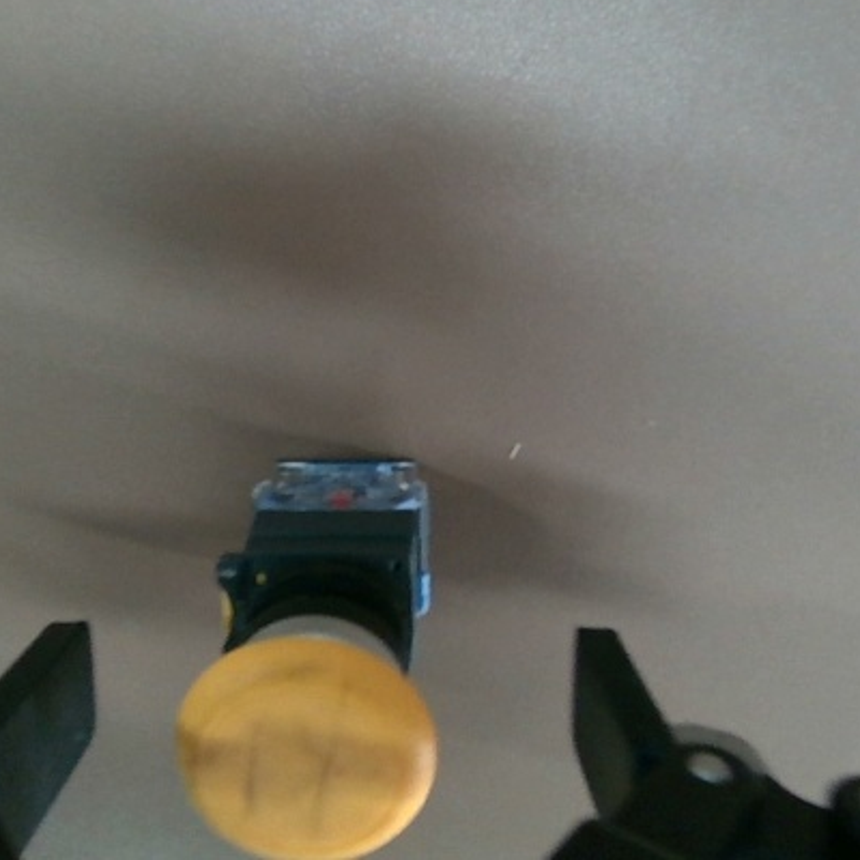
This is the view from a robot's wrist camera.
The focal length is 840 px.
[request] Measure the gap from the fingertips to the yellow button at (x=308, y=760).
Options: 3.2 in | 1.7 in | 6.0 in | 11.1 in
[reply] 1.7 in
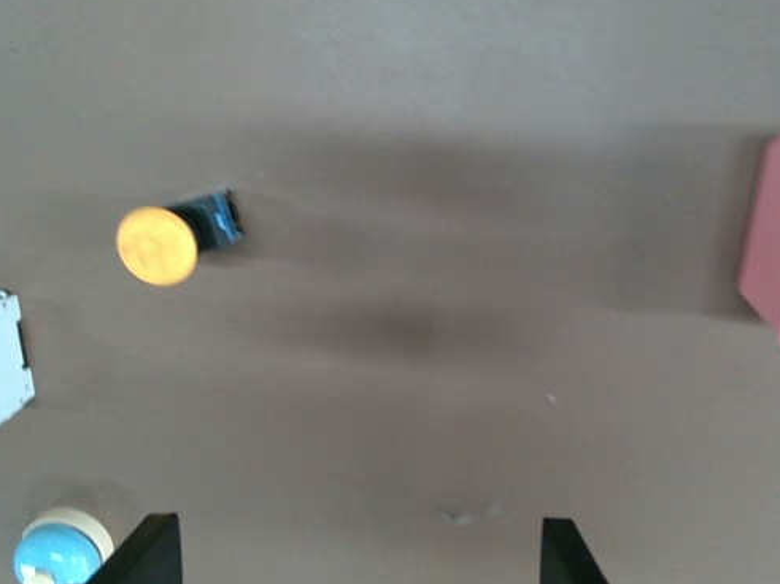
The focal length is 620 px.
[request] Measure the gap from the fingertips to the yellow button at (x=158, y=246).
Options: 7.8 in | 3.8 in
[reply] 7.8 in
